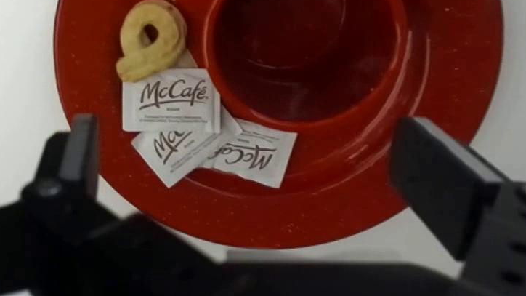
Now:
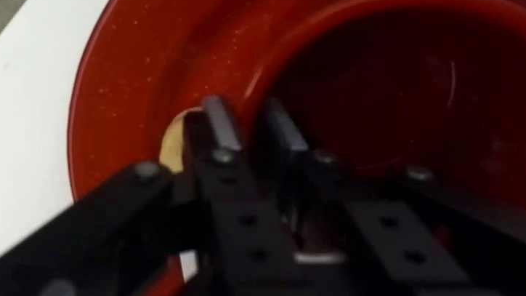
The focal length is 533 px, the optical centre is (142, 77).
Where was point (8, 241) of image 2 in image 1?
out of view
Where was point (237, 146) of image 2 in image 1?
on the gripper
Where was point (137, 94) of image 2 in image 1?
out of view
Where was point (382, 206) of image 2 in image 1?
on the gripper
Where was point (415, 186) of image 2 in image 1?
on the gripper
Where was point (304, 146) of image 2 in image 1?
on the gripper
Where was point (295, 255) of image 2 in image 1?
on the gripper
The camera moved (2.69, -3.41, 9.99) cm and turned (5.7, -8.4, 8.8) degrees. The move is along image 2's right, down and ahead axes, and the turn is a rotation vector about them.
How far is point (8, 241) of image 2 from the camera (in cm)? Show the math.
In image 1: out of view, so can't triangulate
Depth by eye ≈ 30.0 cm
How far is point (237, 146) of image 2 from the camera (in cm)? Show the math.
In image 1: it moves with the camera, so can't triangulate
Depth by eye ≈ 13.6 cm
